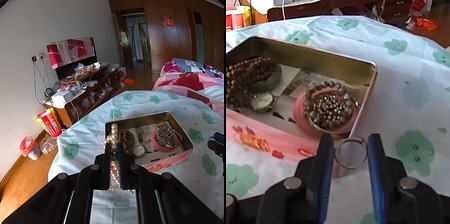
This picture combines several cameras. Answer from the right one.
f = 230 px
**the round table near 446,98 vs the pink open tin near 266,132, which is further away
(1) the round table (2) the pink open tin**
1

**How much distance separates the camera from pixel 425,33?
(1) 1.218 meters (2) 1.983 meters**
2

**What depth would a depth sensor at the camera report for pixel 410,30?
(1) 1.966 meters (2) 15.585 meters (3) 3.920 meters (4) 7.816 meters**
1

**Would you say pixel 298,134 or pixel 410,51 is farther from the camera?
(1) pixel 410,51 (2) pixel 298,134**
1

